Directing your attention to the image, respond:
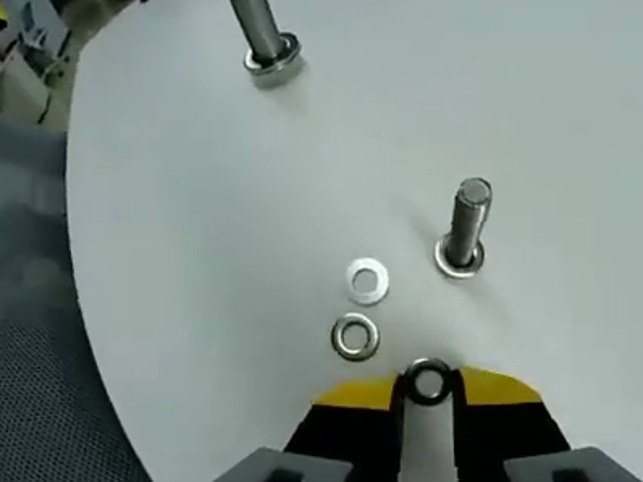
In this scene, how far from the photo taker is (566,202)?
0.125m

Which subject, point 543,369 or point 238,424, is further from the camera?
point 238,424

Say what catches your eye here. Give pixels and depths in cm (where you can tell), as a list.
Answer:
- flat washer [369,280]: 14.1 cm
- short threaded stud [466,227]: 9.4 cm
- small metal washer [428,382]: 12.0 cm
- thicker ring [354,338]

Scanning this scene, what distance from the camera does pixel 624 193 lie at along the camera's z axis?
116mm

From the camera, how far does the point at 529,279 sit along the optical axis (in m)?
0.121

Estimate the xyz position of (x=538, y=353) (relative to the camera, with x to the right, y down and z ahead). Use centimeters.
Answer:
(8.2, 4.7, 11.0)

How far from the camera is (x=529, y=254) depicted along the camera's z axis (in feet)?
0.406

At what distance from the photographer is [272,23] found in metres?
0.168

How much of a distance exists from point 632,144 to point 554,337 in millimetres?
118

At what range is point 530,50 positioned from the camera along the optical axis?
0.522 feet

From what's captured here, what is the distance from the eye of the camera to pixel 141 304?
0.174 m

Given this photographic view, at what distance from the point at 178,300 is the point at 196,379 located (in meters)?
0.041

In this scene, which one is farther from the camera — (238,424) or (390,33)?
(390,33)

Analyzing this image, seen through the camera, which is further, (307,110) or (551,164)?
(307,110)

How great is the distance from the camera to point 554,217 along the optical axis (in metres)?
0.125

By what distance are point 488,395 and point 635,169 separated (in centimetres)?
14.4

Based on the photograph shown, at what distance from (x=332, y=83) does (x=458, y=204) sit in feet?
0.442

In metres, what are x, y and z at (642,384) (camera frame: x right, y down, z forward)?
(0.129, 0.067, 0.087)
